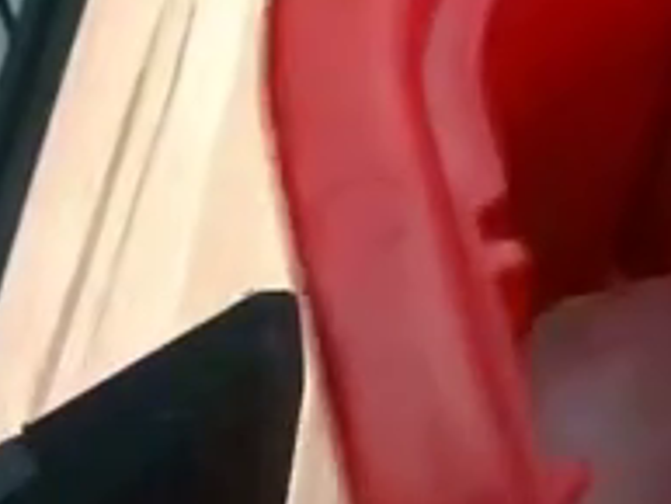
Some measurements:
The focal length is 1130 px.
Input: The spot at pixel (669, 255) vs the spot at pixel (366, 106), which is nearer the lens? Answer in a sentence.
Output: Of the spot at pixel (669, 255) and the spot at pixel (366, 106), the camera is closer to the spot at pixel (366, 106).
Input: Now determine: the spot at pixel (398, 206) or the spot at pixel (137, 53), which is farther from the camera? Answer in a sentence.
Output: Of the two, the spot at pixel (398, 206) and the spot at pixel (137, 53), the farther is the spot at pixel (137, 53).
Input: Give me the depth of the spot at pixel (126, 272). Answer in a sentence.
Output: In camera coordinates, the spot at pixel (126, 272) has a depth of 0.340 meters.
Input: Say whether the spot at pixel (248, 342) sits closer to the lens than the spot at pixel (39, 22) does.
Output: Yes.
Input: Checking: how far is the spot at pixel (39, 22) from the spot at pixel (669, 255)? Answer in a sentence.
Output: The vector from the spot at pixel (39, 22) to the spot at pixel (669, 255) has a length of 0.211 meters.
